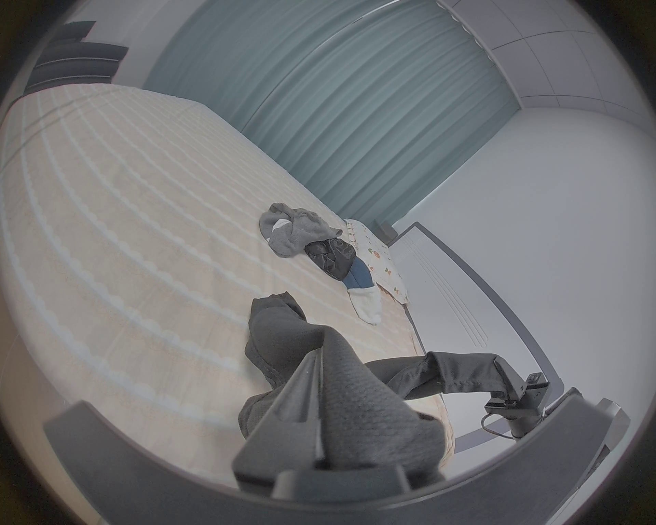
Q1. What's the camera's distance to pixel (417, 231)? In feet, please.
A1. about 4.4 feet

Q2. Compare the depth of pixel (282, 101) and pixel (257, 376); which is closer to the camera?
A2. pixel (257, 376)

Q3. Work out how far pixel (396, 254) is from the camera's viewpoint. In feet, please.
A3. about 4.5 feet

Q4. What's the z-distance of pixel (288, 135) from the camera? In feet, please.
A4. about 4.4 feet

